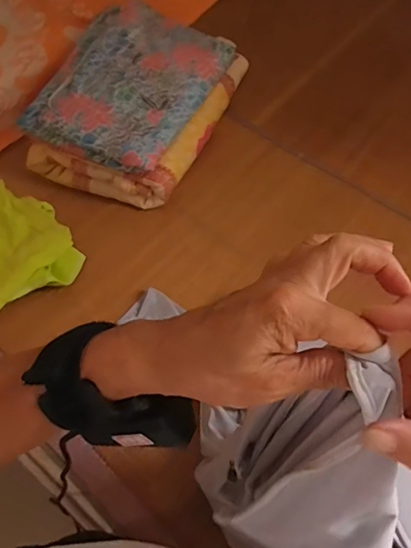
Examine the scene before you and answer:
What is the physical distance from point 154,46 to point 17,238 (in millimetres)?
470

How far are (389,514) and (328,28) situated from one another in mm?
1191

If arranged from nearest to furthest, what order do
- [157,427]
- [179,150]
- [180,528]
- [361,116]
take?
1. [157,427]
2. [180,528]
3. [179,150]
4. [361,116]

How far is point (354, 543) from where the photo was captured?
1.088 feet

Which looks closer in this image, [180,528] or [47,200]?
[180,528]

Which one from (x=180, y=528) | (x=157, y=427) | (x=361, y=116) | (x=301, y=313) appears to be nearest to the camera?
(x=301, y=313)

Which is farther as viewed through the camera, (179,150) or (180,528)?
(179,150)

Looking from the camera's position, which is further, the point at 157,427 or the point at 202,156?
the point at 202,156

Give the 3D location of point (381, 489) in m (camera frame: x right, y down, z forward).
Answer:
(0.102, 0.124, 0.292)

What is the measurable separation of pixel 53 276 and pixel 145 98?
0.382 m

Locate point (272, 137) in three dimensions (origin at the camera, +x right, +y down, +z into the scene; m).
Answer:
(0.142, -0.288, 1.022)

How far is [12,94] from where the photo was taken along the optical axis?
1.001 meters

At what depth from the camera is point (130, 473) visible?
0.709m

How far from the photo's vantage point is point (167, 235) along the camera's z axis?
92.8 cm

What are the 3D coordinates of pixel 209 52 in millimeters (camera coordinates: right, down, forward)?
(9, -457, 990)

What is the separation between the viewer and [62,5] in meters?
1.164

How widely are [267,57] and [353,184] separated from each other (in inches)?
15.89

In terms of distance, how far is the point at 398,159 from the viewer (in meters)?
1.036

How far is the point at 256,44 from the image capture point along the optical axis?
117.6 centimetres

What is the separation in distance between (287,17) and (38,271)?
917 mm

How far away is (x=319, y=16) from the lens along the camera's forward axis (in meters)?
1.226

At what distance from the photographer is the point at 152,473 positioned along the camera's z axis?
71.0 centimetres
